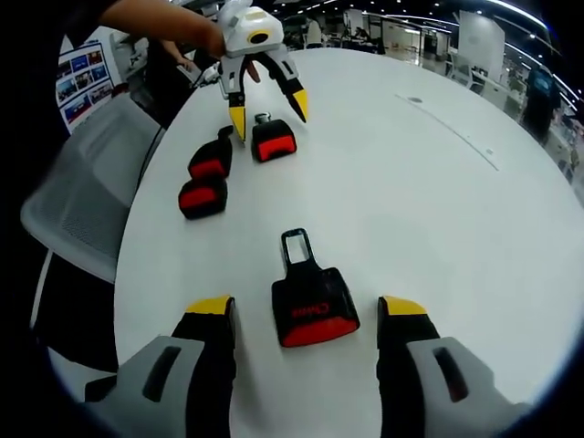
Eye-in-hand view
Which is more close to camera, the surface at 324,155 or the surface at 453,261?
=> the surface at 453,261
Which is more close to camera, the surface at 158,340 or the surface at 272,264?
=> the surface at 158,340
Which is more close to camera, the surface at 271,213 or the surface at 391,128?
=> the surface at 271,213
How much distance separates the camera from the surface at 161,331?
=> ~12.3 centimeters
